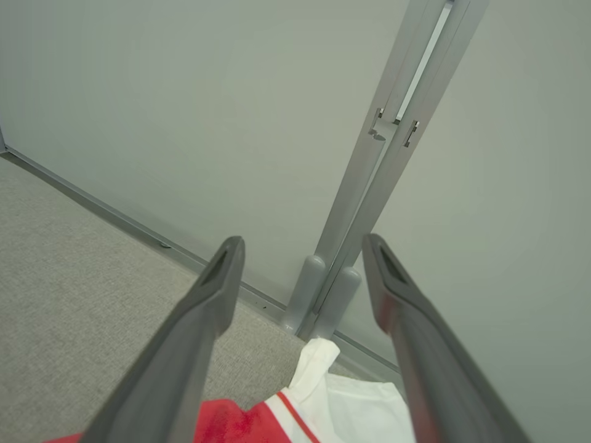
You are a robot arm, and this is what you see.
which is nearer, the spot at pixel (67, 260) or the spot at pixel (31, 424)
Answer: the spot at pixel (31, 424)
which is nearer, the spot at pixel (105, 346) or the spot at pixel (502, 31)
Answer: the spot at pixel (105, 346)
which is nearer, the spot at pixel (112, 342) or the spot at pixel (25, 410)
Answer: the spot at pixel (25, 410)
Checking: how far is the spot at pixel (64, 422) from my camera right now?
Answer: approx. 173 millimeters
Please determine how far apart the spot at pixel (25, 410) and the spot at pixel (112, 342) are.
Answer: approx. 62 millimeters
